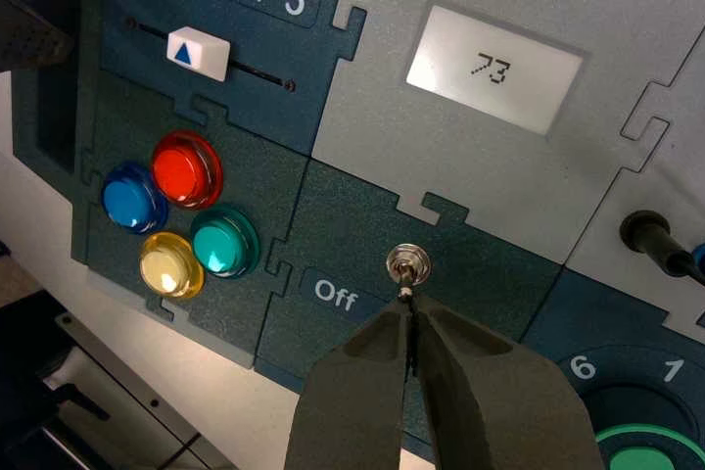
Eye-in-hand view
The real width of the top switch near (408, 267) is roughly 1.6 cm.
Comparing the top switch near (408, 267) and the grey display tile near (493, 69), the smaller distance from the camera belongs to the grey display tile.
